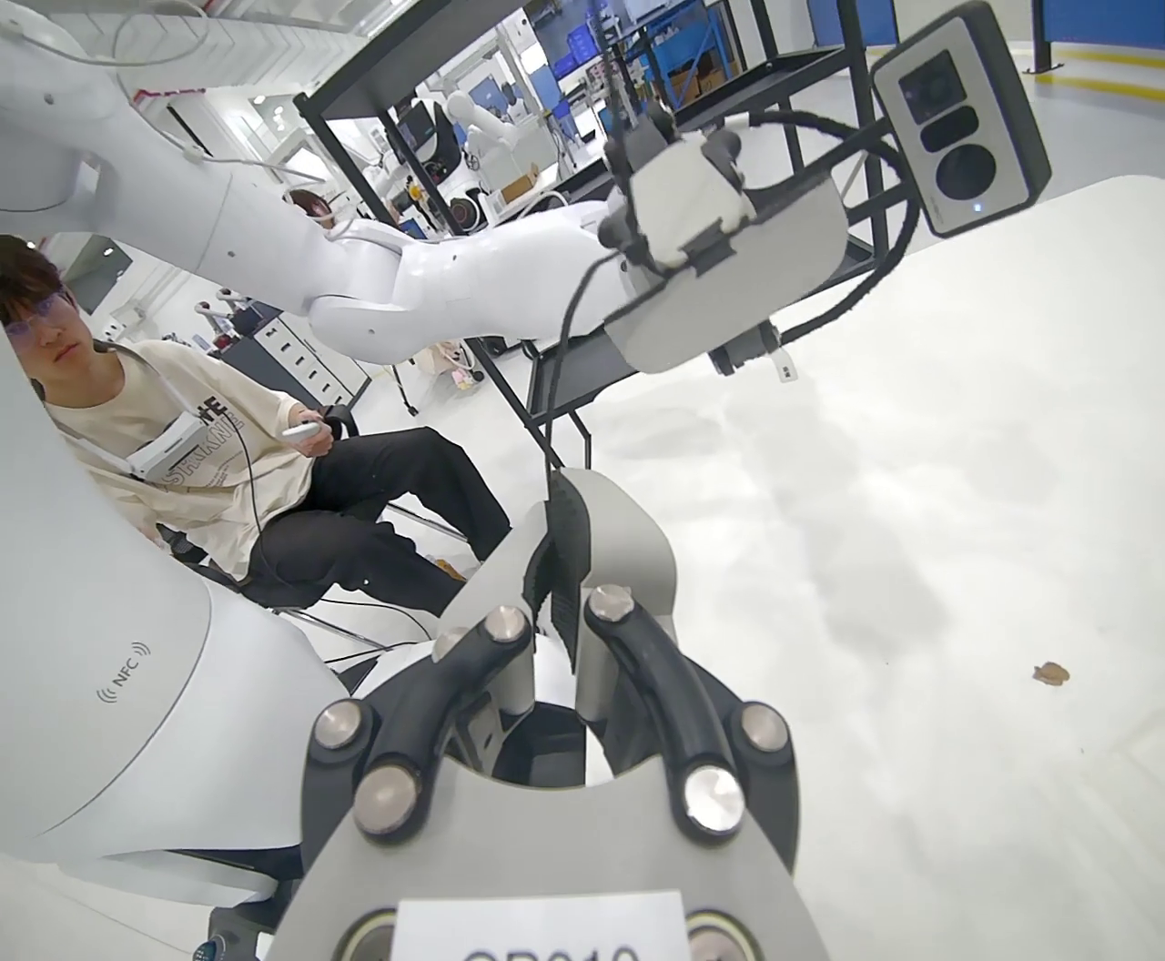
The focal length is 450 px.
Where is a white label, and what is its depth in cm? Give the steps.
Location: (601, 925)
Endpoints: (396, 926), (685, 926)
Apparent span = 685 - 396 = 289 px
Physical span: about 3.2 cm
Depth = focal length * physical span / apparent span = 450 * 3.2 / 289 = 5.0 cm
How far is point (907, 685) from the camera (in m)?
0.212
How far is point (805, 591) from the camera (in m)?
0.267
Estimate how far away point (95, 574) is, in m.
0.245
